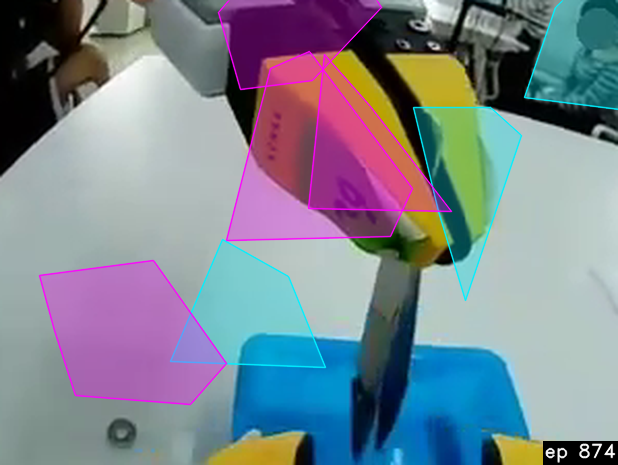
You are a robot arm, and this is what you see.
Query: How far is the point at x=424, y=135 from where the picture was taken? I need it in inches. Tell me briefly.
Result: Looks like 3.3in.
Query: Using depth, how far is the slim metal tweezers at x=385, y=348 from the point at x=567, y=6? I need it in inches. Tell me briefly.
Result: Around 189.0in.
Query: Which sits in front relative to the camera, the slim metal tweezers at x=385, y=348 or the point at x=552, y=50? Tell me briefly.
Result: Should be the slim metal tweezers at x=385, y=348.
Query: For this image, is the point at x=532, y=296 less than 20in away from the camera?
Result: Yes
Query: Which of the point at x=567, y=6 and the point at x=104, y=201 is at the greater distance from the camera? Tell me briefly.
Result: The point at x=567, y=6.
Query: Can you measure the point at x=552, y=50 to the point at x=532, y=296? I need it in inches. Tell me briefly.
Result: Roughly 159.2in.
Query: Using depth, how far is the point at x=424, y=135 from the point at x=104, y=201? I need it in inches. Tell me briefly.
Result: Close to 12.4in.
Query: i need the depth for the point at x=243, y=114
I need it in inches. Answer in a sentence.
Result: The point at x=243, y=114 sits about 3.9in away.
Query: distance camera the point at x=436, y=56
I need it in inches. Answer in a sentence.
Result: Its depth is about 3.9in.
